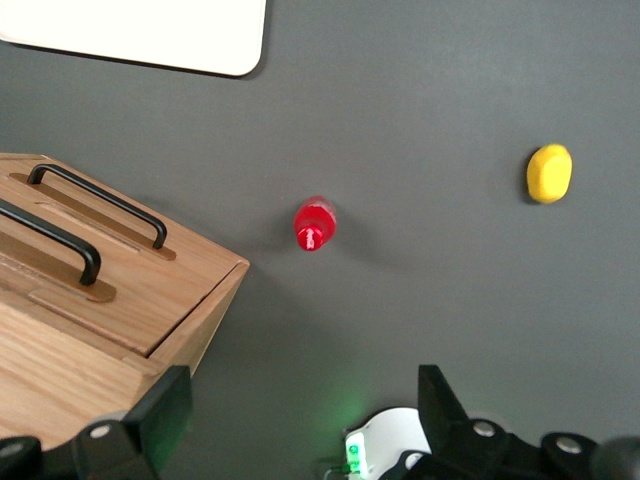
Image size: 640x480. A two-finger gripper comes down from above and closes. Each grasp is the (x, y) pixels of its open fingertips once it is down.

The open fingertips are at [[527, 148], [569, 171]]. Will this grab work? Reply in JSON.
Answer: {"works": true}

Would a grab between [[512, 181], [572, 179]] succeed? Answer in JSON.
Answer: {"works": true}

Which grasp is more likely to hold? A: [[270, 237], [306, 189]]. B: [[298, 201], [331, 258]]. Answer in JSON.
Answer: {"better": "B", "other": "misses"}

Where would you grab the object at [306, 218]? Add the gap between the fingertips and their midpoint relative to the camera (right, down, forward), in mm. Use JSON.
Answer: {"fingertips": [[287, 235], [337, 225]], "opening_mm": 56, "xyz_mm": [-14, -11, 427]}

